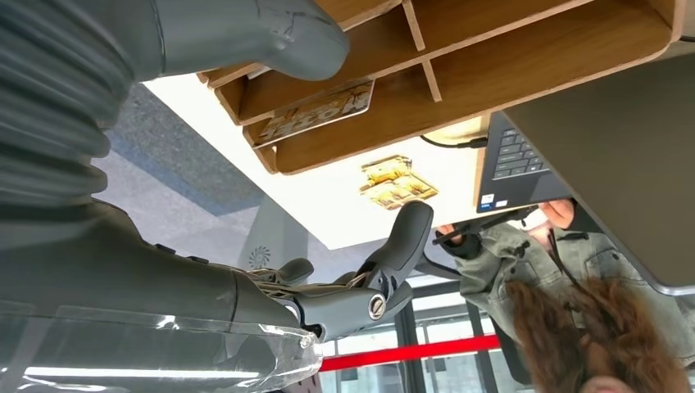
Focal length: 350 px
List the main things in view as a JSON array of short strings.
["robot hand", "wooden organizer", "yellow printed packets or cards", "laptop", "white table", "person with long hair", "red bar", "windows"]

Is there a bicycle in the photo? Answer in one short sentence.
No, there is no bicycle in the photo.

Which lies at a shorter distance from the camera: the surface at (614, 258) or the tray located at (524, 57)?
the tray located at (524, 57)

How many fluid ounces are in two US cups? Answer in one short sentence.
Two US cups hold 16 US fluid ounces.

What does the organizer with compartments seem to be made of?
It seems to be made of wood.

